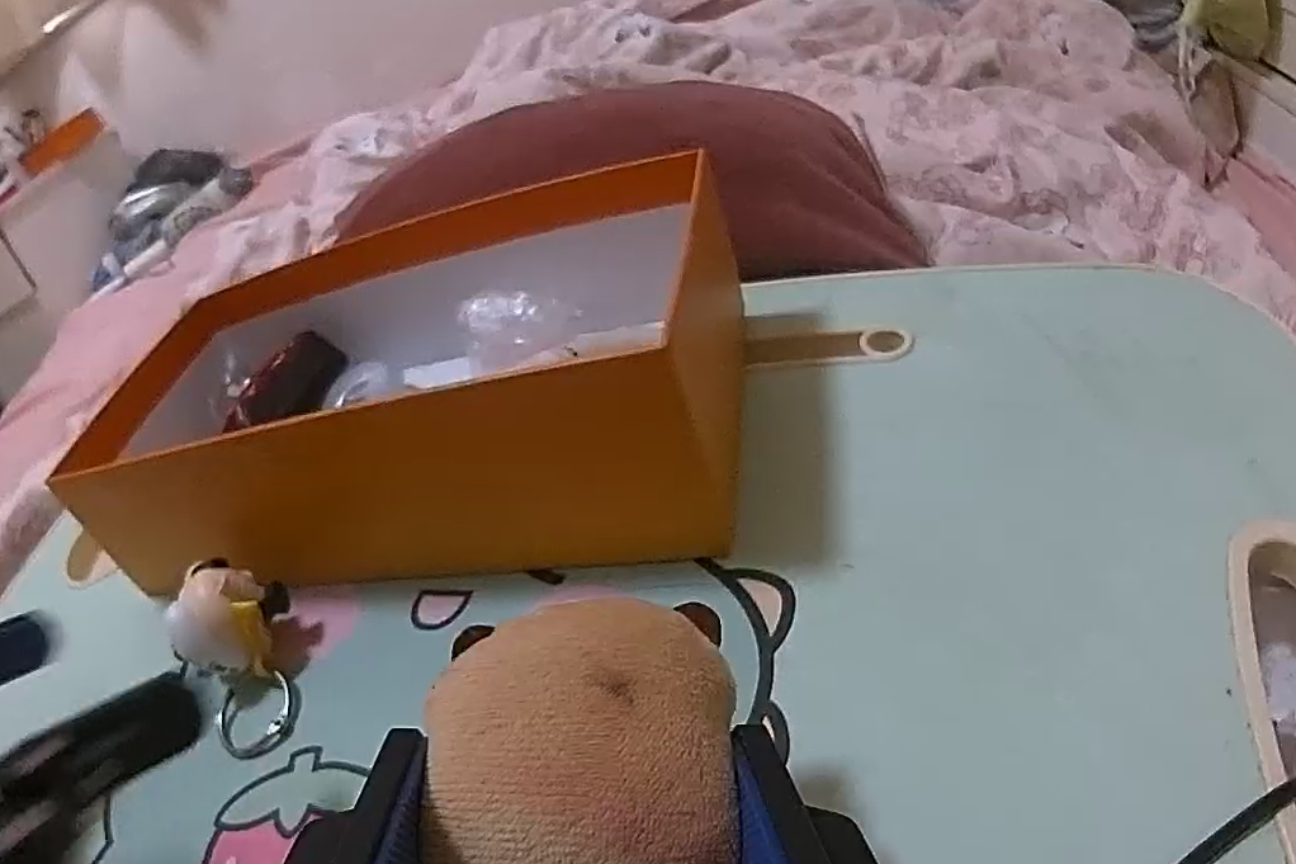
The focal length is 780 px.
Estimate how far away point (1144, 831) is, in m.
0.12
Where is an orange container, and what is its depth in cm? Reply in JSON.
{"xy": [609, 453], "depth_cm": 18.2}
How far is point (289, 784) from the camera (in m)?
0.20
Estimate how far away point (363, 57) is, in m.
1.19
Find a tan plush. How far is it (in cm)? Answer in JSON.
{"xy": [580, 802], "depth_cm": 9.8}
